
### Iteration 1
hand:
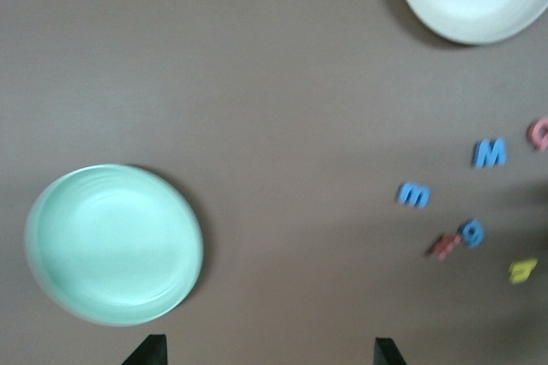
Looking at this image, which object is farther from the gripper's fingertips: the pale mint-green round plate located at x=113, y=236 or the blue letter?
The blue letter

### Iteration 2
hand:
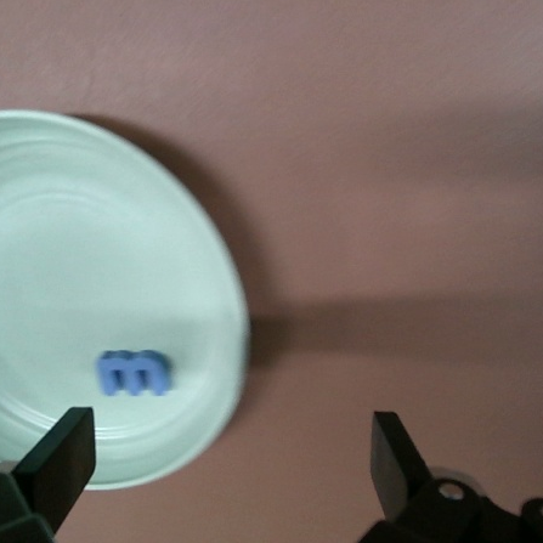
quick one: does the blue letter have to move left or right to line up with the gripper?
Right
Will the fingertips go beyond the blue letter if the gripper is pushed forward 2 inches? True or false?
False
